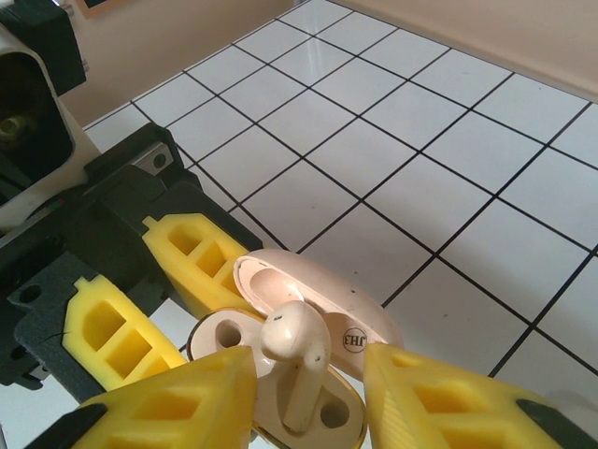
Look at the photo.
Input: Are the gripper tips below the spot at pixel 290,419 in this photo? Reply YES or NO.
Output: NO
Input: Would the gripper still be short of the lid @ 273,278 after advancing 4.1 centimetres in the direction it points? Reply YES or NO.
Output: NO
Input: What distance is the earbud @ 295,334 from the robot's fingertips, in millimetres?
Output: 8
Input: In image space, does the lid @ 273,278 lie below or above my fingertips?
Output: above
